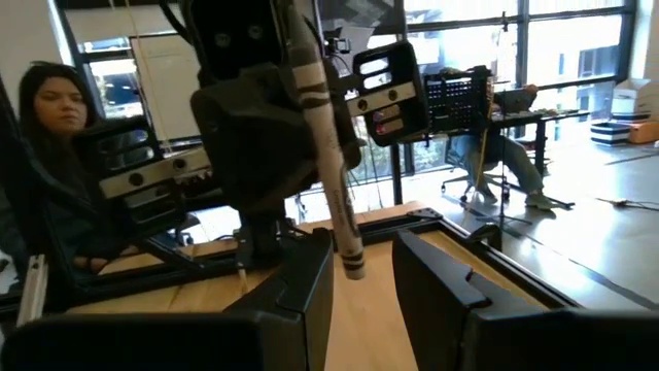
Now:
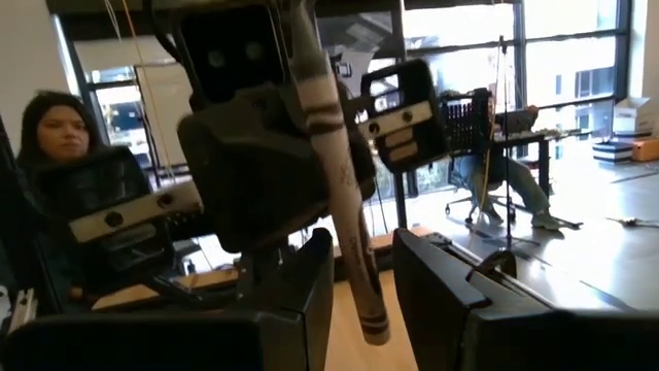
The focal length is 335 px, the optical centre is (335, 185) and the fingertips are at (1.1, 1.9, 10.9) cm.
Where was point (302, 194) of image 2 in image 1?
[295, 157]
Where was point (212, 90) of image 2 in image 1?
[218, 67]
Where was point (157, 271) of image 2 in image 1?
[171, 226]
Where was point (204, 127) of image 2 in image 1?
[213, 100]
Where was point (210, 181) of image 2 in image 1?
[218, 147]
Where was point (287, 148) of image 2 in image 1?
[284, 119]
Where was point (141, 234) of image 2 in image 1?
[158, 193]
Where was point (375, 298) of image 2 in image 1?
[353, 240]
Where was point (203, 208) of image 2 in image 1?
[211, 171]
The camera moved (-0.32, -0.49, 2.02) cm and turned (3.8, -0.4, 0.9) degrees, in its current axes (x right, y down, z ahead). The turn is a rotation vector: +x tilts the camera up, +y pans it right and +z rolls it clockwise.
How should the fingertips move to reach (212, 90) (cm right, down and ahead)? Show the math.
Same point in image 1: (218, 67)
Lens distortion: small
Without the rotation = (218, 67) rotated by (-3.8, 0.4, -0.9) degrees = (221, 93)
Disparity in x = 221 − 212 = 9 px, too small to triangulate
Estimated depth ≈ 16.3 cm
Right of the camera = (x − centre x) × depth ÷ focal length = (212 − 335) × 16.3 ÷ 335 = -6.0 cm
Down from the camera = (y − centre y) × depth ÷ focal length = (90 − 185) × 16.3 ÷ 335 = -4.6 cm
Offset = (right, down, depth) − fingertips = (-6.0, -4.6, 16.3) − (1.1, 1.9, 10.9) = (-7.1, -6.5, 5.4) cm
Would the fingertips close on that exact spot? no
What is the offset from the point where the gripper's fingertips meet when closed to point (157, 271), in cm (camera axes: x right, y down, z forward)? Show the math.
Same point in image 1: (171, 226)
Lens distortion: small
Without the rotation = (171, 226) rotated by (-3.8, 0.4, -0.9) degrees = (173, 251)
Disparity in y = 251 − 271 = -20 px
Pixels from centre = 251 − 185 = 66 px
Depth = (focal length × move down − pixels from centre × move ahead) ÷ disparity = (335 × (-0.49) − 66 × 2.02) ÷ (-20) = (-164.15 − 133.32) ÷ (-20) = -297.47 ÷ (-20) = 14.9 cm
Right of the camera = (x − centre x) × depth ÷ focal length = (157 − 335) × 14.9 ÷ 335 = -7.9 cm
Down from the camera = (y − centre y) × depth ÷ focal length = (271 − 185) × 14.9 ÷ 335 = 3.8 cm
Offset = (right, down, depth) − fingertips = (-7.9, 3.8, 14.9) − (1.1, 1.9, 10.9) = (-9.0, 1.9, 4.0) cm
Would the fingertips close on that exact spot? no
